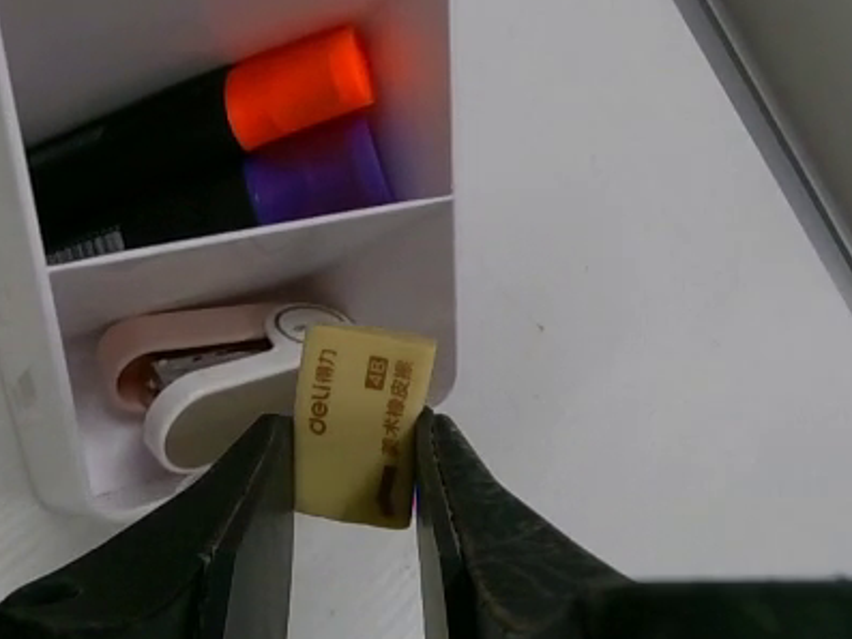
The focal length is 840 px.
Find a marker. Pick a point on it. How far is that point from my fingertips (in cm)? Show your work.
Where the fingertips would meet: pixel (355, 429), depth ≈ 14.9 cm
Marker: pixel (194, 131), depth ≈ 19.7 cm
Forward = object depth − fingertip depth = 19.7 − 14.9 = 4.8 cm
Right of the fingertips ≈ -4.0 cm
Down from the fingertips ≈ -6.5 cm
Straight-line distance = √(forward² + right² + down²) = √(4.8² + (-4.0)² + (-6.5)²) = 9.0 cm
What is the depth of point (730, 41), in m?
0.43
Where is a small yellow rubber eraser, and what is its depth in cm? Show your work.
Pixel: (365, 378)
Edges: (344, 519), (372, 328)
Apparent span = √((372 − 344)² + (519 − 328)²) = 193 px
Real span ≈ 3.3 cm
Depth = focal length × real span / apparent span = 840 × 3.3 / 193 = 14.4 cm
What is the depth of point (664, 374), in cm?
35.1
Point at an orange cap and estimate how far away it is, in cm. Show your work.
Pixel: (312, 80)
Edges: (228, 112), (366, 60)
Apparent span = √((366 − 228)² + (112 − 60)²) = 147 px
Real span ≈ 3.4 cm
Depth = focal length × real span / apparent span = 840 × 3.4 / 147 = 19.4 cm
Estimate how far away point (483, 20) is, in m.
0.33
